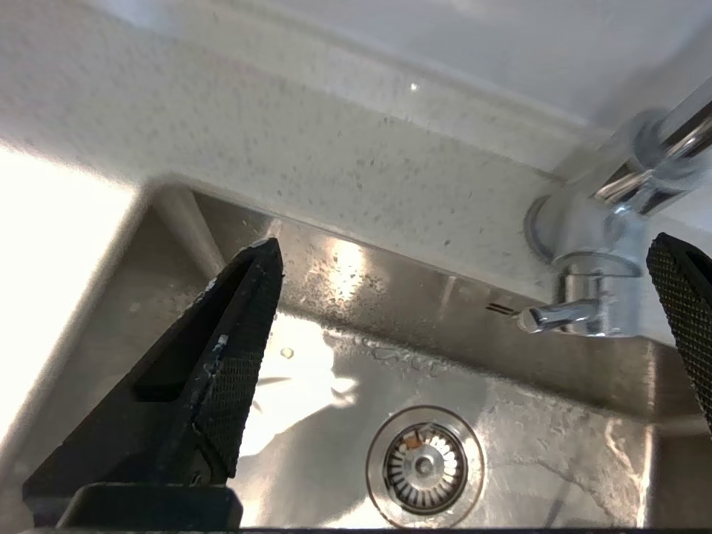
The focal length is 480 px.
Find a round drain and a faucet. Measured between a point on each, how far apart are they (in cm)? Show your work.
Round drain: pixel (423, 462), depth ≈ 50.3 cm
Faucet: pixel (585, 221), depth ≈ 28.7 cm
Difference in the image plane ≈ 24.8 cm
Depth difference = 50.3 - 28.7 = 21.6 cm
Straight-line distance = sqrt(difference in the image plane^2 + depth difference^2) = sqrt(24.8^2 + 21.6^2) = 32.9 cm
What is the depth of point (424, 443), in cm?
50.9
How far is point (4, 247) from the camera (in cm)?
26.6
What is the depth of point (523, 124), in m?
0.328
